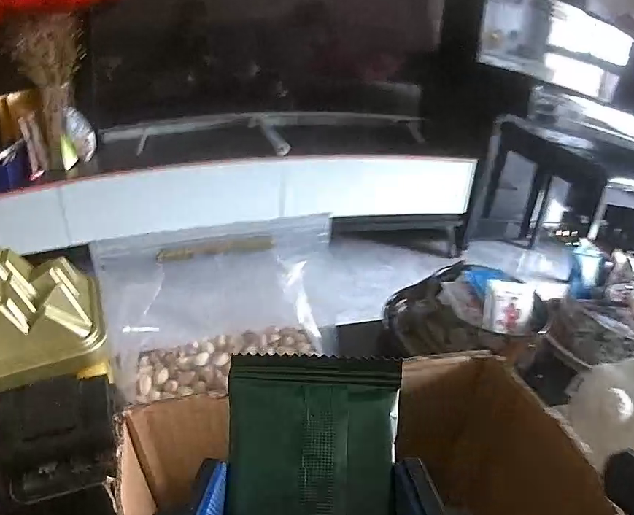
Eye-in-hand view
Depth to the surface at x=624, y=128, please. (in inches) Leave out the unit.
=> 55.6
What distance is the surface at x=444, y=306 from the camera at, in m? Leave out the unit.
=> 0.466
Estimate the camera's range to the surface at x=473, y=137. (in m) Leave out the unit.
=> 1.505
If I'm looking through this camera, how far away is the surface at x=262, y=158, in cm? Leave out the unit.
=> 125.0
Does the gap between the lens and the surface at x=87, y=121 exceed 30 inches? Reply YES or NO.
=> YES
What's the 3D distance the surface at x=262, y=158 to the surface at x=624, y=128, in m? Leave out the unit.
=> 1.375
